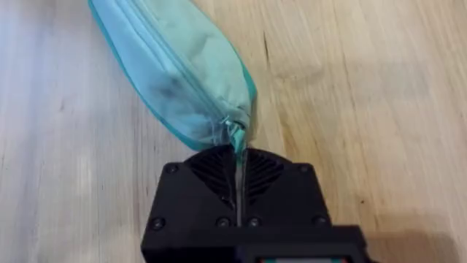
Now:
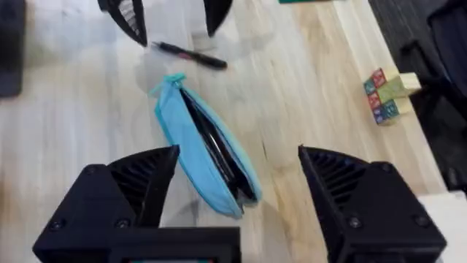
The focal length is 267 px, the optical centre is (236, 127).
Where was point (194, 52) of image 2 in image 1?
out of view
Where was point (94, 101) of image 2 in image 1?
out of view
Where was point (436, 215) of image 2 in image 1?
out of view
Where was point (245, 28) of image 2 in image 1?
out of view
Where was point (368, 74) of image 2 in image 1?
out of view
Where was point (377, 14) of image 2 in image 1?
out of view
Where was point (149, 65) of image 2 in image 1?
out of view
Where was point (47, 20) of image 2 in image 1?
out of view
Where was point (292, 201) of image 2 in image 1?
[315, 138]
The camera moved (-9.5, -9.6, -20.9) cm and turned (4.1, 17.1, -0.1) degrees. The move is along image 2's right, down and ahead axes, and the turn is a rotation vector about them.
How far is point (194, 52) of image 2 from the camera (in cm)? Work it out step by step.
Same point in image 1: out of view, so can't triangulate
Depth by eye ≈ 49.4 cm
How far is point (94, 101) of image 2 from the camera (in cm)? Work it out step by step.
Same point in image 1: out of view, so can't triangulate
Depth by eye ≈ 44.8 cm
